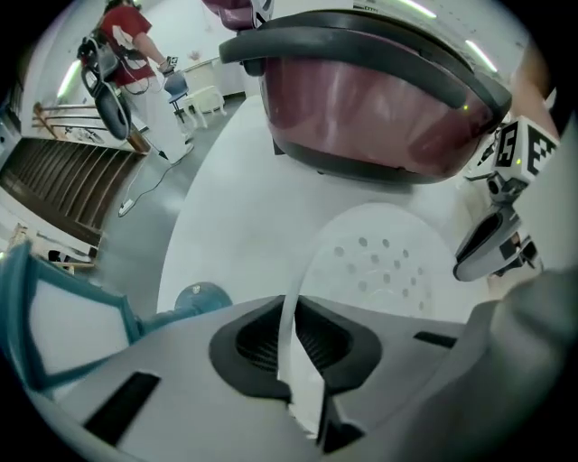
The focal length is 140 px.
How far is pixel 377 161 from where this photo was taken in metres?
0.12

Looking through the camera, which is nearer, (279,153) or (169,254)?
(169,254)

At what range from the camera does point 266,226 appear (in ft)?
0.58

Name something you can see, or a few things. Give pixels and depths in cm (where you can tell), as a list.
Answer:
- white table [226, 208]: 19.1 cm
- rice cooker [370, 108]
- steamer tray [384, 256]

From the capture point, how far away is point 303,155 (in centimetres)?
14.4

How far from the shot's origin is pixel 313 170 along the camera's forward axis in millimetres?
215

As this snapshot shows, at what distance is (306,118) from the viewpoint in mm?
107

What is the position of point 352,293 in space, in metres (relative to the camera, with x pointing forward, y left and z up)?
(0.135, -0.070, -0.071)

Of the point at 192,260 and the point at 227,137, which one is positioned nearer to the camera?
the point at 192,260

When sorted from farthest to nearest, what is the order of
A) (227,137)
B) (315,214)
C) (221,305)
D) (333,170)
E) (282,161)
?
(227,137) > (282,161) > (315,214) > (333,170) > (221,305)

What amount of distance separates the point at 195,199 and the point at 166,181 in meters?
1.37

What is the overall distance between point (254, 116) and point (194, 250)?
40.3 cm

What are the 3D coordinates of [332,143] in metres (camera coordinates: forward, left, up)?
(0.120, -0.043, 0.087)

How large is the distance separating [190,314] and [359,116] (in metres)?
0.24

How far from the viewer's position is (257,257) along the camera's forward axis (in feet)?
0.52

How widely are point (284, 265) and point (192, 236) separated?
0.464 feet

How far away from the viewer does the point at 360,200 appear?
184 millimetres

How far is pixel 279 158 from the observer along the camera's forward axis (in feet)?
0.77
